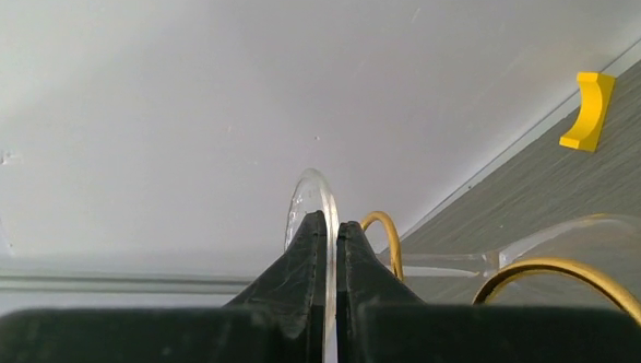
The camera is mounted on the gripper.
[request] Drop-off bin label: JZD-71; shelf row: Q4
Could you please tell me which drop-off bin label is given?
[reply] The drop-off bin label is JZD-71.
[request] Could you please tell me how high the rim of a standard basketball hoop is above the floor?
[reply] 10 feet (about 3.05 metres)
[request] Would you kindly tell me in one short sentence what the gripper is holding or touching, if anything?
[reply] It appears to be holding a clear, thin-edged object between its black fingertips.
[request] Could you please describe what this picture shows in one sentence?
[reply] A close-up robot or hand-held gripper view shows black fingers around a clear, thin-edged object, with gold-coloured curved bands, a yellow curved block, a grey surface and a large white wall nearby.
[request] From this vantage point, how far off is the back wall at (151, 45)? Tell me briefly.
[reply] Around 413 mm.
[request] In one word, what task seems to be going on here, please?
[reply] Grasping
